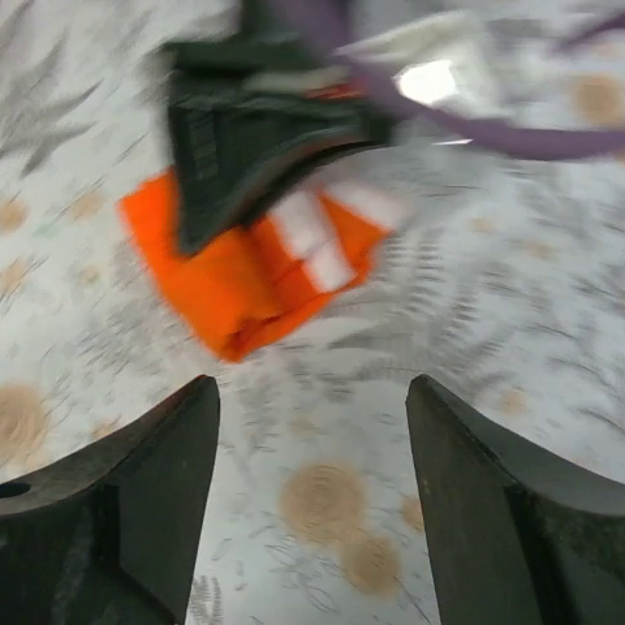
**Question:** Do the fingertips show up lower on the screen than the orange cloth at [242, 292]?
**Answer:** Yes

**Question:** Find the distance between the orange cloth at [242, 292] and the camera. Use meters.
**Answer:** 0.288m

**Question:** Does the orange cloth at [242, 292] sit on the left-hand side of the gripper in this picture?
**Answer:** Yes

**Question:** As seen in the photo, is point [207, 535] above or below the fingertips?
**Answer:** Below

